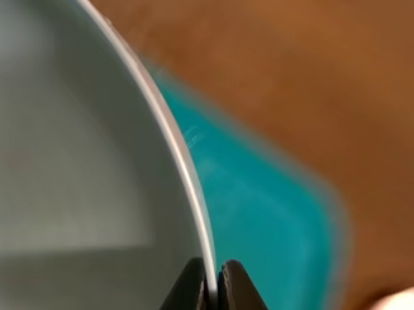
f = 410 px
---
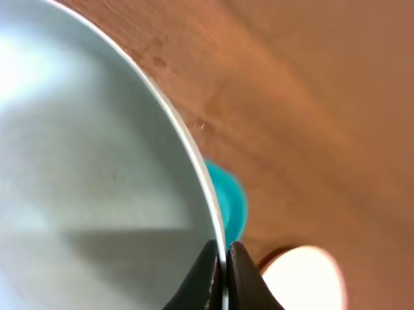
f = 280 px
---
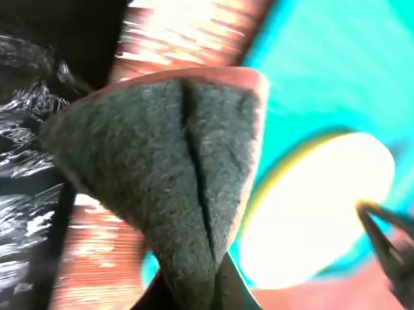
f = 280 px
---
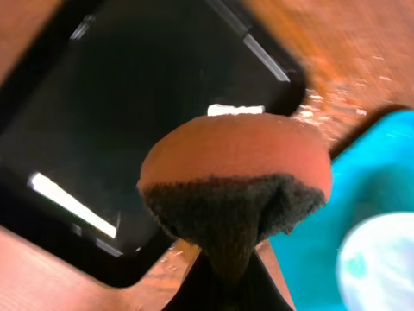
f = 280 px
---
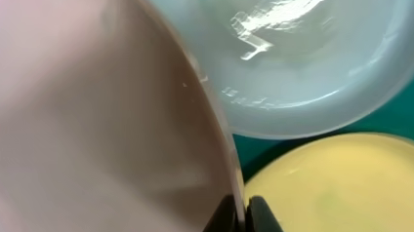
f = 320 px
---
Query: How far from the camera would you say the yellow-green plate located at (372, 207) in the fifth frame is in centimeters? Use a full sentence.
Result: In camera coordinates, the yellow-green plate located at (372, 207) in the fifth frame has a depth of 20 centimeters.
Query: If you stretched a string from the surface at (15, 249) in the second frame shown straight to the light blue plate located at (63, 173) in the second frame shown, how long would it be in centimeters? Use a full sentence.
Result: A straight line from the surface at (15, 249) in the second frame shown to the light blue plate located at (63, 173) in the second frame shown would be 4 centimeters long.
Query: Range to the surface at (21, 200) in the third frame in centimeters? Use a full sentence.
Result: The distance from the camera to the surface at (21, 200) in the third frame is 15 centimeters.
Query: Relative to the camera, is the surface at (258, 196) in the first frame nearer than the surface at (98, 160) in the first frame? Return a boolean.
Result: false
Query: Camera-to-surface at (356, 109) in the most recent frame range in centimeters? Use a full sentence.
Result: The camera depth at the surface at (356, 109) in the most recent frame is 18 centimeters.
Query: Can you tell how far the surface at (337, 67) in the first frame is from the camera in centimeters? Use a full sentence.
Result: The camera sees the surface at (337, 67) in the first frame at a depth of 38 centimeters.
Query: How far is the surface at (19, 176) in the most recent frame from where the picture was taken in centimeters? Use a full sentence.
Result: The surface at (19, 176) in the most recent frame is at a depth of 12 centimeters.
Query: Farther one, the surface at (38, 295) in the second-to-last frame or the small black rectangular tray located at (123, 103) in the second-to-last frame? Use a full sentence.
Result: Checking the surface at (38, 295) in the second-to-last frame against the small black rectangular tray located at (123, 103) in the second-to-last frame, the farther from the camera turns out to be the surface at (38, 295) in the second-to-last frame.
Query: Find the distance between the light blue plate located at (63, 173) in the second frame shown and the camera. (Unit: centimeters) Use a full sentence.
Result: The light blue plate located at (63, 173) in the second frame shown lies at roughly 12 centimeters from the camera.
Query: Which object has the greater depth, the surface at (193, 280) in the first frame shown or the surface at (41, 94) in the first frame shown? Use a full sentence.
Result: Comparing how far the surface at (193, 280) in the first frame shown and the surface at (41, 94) in the first frame shown are from the camera, the farther is the surface at (41, 94) in the first frame shown.
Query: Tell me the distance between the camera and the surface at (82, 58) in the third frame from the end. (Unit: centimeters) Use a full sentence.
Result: The estimated depth of the surface at (82, 58) in the third frame from the end from the camera is 13 centimeters.
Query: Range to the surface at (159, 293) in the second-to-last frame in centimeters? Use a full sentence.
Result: The surface at (159, 293) in the second-to-last frame lies at roughly 33 centimeters from the camera.
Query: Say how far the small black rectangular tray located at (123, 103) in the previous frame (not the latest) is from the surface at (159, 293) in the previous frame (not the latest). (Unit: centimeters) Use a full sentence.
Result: A string stretched from the small black rectangular tray located at (123, 103) in the previous frame (not the latest) to the surface at (159, 293) in the previous frame (not the latest) would measure 22 centimeters.
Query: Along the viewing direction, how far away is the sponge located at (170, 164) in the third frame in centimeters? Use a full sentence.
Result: The z-distance from the camera to the sponge located at (170, 164) in the third frame is 8 centimeters.
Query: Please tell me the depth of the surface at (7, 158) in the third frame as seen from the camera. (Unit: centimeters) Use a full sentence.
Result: The range from the camera to the surface at (7, 158) in the third frame is 14 centimeters.
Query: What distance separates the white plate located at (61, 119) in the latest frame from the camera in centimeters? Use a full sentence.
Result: The distance between the lens and the white plate located at (61, 119) in the latest frame is 11 centimeters.
